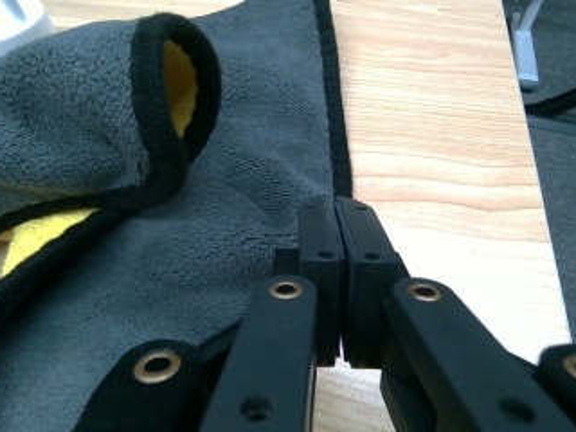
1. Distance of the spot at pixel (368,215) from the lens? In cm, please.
9.9 centimetres
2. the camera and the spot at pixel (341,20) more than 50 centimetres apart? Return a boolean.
false
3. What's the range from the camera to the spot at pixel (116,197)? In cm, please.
15.3 centimetres
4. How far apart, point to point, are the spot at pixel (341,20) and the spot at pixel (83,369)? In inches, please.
10.3 inches
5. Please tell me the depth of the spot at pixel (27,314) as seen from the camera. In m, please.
0.129 metres
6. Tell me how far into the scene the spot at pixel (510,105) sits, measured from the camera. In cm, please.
21.1 centimetres
